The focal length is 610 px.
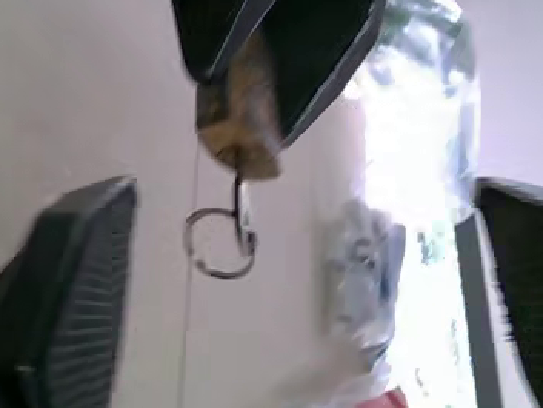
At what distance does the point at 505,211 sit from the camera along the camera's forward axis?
0.309 feet

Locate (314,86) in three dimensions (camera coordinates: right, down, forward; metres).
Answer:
(0.009, -0.024, 0.123)

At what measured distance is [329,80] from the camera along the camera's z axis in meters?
0.124

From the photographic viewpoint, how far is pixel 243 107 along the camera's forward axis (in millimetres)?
106

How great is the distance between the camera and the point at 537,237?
86mm

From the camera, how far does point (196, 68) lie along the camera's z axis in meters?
0.101

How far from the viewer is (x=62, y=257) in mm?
68

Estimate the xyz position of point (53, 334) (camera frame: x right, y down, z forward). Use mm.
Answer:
(-22, 13, 61)

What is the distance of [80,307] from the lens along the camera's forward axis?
68 mm

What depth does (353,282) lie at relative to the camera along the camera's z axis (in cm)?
48.5

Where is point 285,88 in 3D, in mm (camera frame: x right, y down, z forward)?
(3, -23, 122)

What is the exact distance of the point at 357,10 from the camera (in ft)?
0.420
